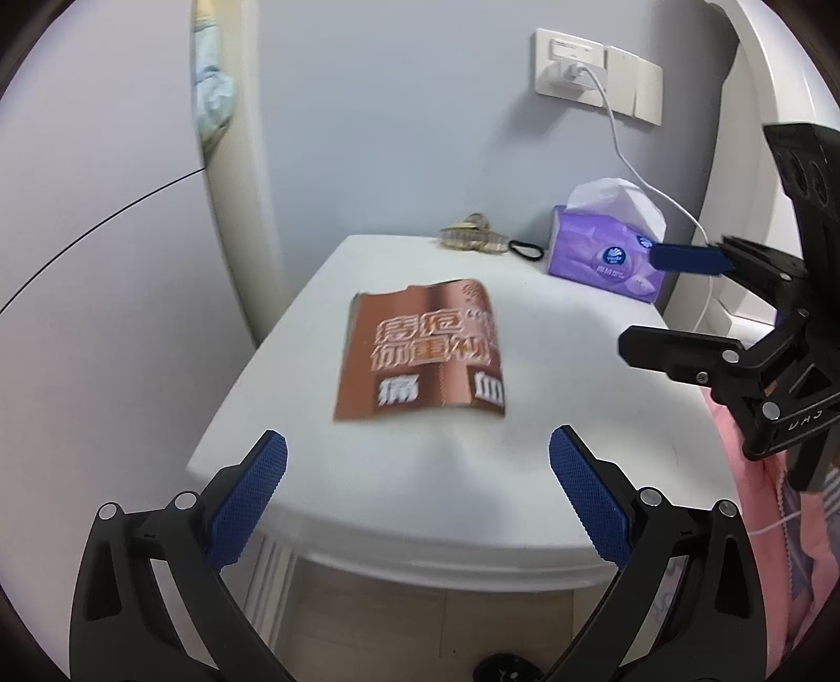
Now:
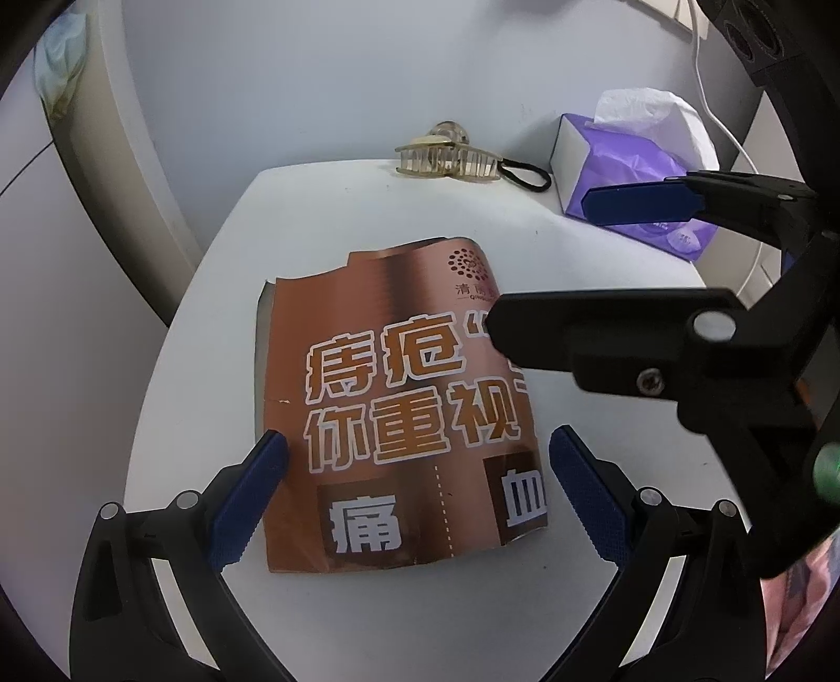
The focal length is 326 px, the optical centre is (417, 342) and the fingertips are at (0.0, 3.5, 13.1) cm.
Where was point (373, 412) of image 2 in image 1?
[412, 345]
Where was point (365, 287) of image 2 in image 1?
[415, 299]
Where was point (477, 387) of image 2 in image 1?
[468, 338]
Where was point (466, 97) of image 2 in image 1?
[489, 197]
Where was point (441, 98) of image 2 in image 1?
[473, 197]
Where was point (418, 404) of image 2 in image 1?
[435, 342]
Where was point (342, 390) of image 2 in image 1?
[397, 337]
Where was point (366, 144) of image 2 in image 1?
[421, 225]
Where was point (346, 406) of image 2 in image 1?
[398, 343]
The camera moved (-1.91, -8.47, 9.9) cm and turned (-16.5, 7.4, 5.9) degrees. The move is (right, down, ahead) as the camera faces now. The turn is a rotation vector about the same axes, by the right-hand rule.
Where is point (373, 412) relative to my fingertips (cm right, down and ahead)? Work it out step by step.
Same point in image 1: (412, 345)
Lens distortion: small
With the camera's turn undone = (412, 345) rotated by (16.5, -7.4, -5.9) degrees = (364, 251)
Shift in y = 251 − 412 = -161 px
Pixels from centre = 251 − 342 = -91 px
Depth = (focal length × move down − pixels from centre × move ahead) ÷ shift = (326 × (-8.47) − (-91) × 9.9) ÷ (-161) = (-2761.22 − (-900.9)) ÷ (-161) = -1860.32 ÷ (-161) = 11.6 cm
Right of the camera = (x − centre x) × depth ÷ focal length = (373 − 417) × 11.6 ÷ 326 = -1.6 cm
Down from the camera = (y − centre y) × depth ÷ focal length = (412 − 342) × 11.6 ÷ 326 = 2.5 cm
Offset = (right, down, depth) − fingertips = (-1.6, 2.5, 11.6) − (0.0, 3.5, 13.1) = (-1.6, -1.0, -1.5) cm
Between the fingers? maybe
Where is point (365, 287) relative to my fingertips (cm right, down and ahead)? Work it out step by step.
Same point in image 1: (415, 299)
Lens distortion: small
With the camera's turn undone = (415, 299) rotated by (16.5, -7.4, -5.9) degrees = (360, 199)
Shift in y = 199 − 287 = -88 px
Pixels from centre = 199 − 342 = -143 px
Depth = (focal length × move down − pixels from centre × move ahead) ÷ shift = (326 × (-8.47) − (-143) × 9.9) ÷ (-88) = (-2761.22 − (-1415.7)) ÷ (-88) = -1345.52 ÷ (-88) = 15.3 cm
Right of the camera = (x − centre x) × depth ÷ focal length = (365 − 417) × 15.3 ÷ 326 = -2.4 cm
Down from the camera = (y − centre y) × depth ÷ focal length = (287 − 342) × 15.3 ÷ 326 = -2.6 cm
Offset = (right, down, depth) − fingertips = (-2.4, -2.6, 15.3) − (0.0, 3.5, 13.1) = (-2.4, -6.1, 2.2) cm
Between the fingers? no
